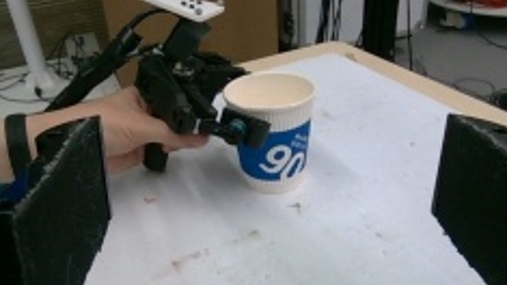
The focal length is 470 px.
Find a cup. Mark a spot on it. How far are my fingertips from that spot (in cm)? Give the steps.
Where the fingertips would meet: pixel (272, 197), depth ≈ 11.2 cm
Cup: pixel (270, 96), depth ≈ 41.3 cm
Forward = object depth − fingertip depth = 41.3 − 11.2 = 30.1 cm
Right of the fingertips ≈ 2.3 cm
Down from the fingertips ≈ -7.1 cm
Straight-line distance = √(forward² + right² + down²) = √(30.1² + 2.3² + (-7.1)²) = 31.0 cm
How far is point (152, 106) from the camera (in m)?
0.401
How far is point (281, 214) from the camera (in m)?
0.404
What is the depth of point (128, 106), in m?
0.406
